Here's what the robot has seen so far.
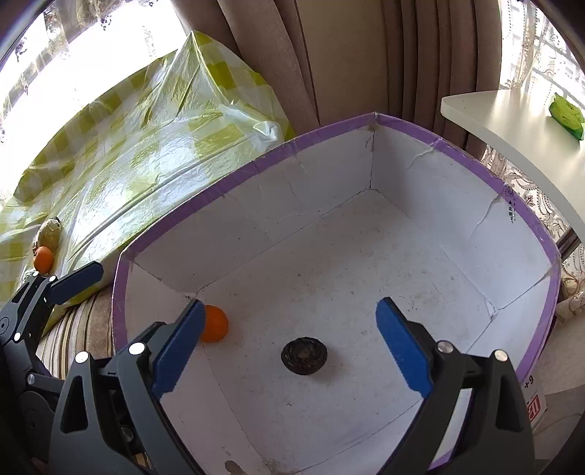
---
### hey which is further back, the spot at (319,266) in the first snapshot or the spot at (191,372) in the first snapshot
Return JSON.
{"answer": "spot at (319,266) in the first snapshot"}

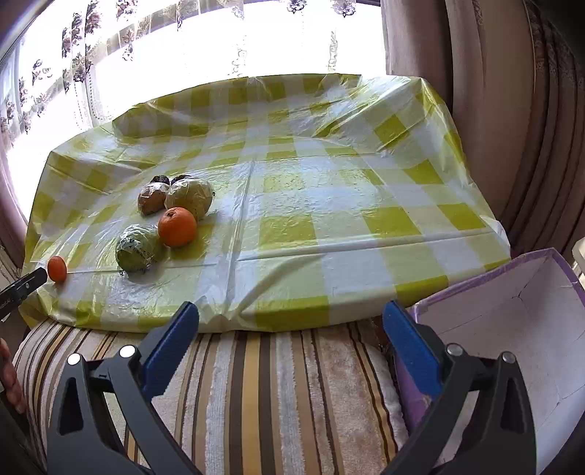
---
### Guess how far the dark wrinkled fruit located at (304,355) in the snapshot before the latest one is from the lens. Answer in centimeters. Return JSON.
{"answer_cm": 17.8}

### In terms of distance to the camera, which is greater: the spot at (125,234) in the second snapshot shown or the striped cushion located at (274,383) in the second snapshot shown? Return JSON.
{"answer": "spot at (125,234) in the second snapshot shown"}

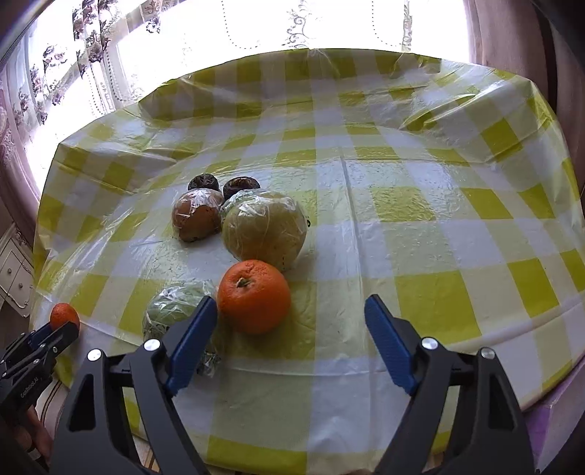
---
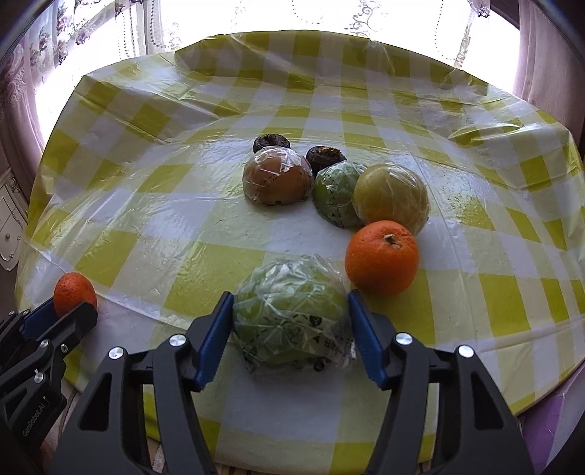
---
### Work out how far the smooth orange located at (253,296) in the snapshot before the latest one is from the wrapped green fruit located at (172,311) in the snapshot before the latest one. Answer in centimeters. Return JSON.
{"answer_cm": 5.0}

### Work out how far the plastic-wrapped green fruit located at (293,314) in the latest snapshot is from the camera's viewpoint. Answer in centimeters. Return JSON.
{"answer_cm": 8.7}

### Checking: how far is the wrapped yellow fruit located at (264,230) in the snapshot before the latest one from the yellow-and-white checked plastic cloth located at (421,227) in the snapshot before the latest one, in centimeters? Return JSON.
{"answer_cm": 13.2}

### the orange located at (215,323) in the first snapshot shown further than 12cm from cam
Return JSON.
{"answer": true}

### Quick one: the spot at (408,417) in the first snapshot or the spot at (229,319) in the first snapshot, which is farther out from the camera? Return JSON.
{"answer": "spot at (229,319) in the first snapshot"}

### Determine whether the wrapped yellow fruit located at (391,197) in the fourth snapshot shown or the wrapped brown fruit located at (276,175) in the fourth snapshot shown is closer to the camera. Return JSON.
{"answer": "wrapped yellow fruit"}

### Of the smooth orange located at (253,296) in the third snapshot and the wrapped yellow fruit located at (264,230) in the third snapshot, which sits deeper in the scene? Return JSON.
{"answer": "wrapped yellow fruit"}

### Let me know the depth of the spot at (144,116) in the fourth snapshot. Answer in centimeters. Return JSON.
{"answer_cm": 26.0}

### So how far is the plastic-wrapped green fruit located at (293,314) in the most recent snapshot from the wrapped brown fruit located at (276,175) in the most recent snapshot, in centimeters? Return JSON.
{"answer_cm": 11.4}

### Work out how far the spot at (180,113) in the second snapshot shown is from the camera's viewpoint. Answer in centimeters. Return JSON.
{"answer_cm": 52.0}

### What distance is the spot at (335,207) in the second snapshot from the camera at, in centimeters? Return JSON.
{"answer_cm": 25.7}

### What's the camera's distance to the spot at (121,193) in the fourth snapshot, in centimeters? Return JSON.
{"answer_cm": 20.3}

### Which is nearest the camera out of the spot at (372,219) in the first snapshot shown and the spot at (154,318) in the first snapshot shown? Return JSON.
{"answer": "spot at (154,318) in the first snapshot shown"}

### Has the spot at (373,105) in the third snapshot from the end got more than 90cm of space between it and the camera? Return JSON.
{"answer": false}

